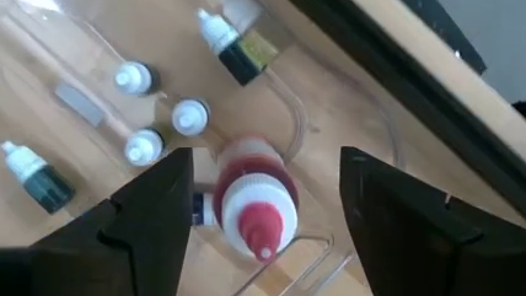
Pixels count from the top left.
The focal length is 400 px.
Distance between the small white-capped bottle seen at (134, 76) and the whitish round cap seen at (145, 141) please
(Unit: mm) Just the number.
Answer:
34
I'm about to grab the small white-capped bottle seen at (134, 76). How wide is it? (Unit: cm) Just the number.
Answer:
1.7
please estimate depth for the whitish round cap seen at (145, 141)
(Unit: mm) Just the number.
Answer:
202
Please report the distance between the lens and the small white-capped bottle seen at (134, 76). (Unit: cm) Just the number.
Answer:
19.6
